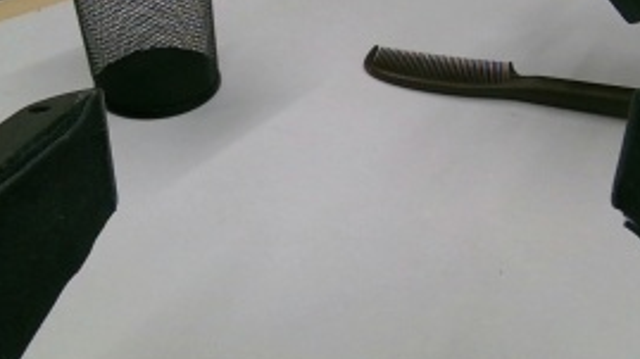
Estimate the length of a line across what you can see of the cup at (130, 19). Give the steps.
Real size ≈ 7.5 cm
Opposite edges: (79, 21), (212, 16)
Apparent size = √((212 − 79)² + (21 − 16)²) = 133 px
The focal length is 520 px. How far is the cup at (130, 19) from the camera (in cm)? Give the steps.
Depth = focal length × real size ÷ apparent size = 520 × 7.5 ÷ 133 = 29.3 cm
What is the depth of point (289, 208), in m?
0.265
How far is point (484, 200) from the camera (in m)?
0.275
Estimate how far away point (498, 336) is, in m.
0.210
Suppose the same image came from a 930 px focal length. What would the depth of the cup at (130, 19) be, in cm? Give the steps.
Depth = focal length × real size ÷ apparent size = 930 × 7.5 ÷ 133 = 52.4 cm
